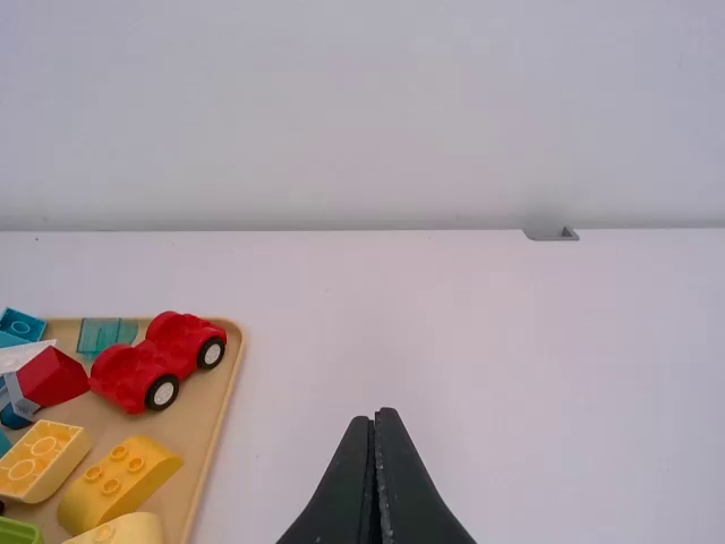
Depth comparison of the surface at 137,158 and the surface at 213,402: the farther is the surface at 137,158.
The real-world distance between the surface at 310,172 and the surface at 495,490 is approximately 41.2 cm.
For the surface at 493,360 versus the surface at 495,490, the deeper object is the surface at 493,360.
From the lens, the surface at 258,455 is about 30.1 cm away.
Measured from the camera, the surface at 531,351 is 38.7 cm away.
